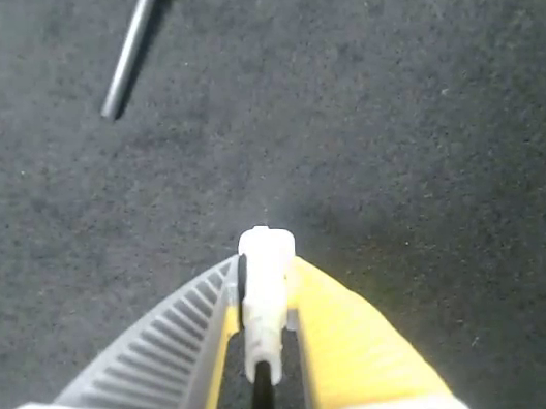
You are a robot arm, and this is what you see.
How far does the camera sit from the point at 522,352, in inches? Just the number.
6.7

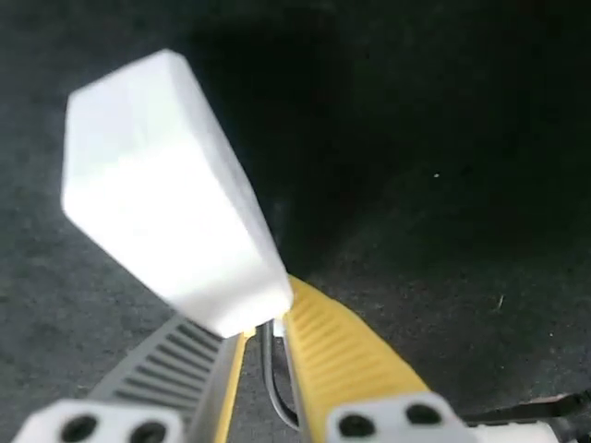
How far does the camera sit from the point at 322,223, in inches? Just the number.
4.2

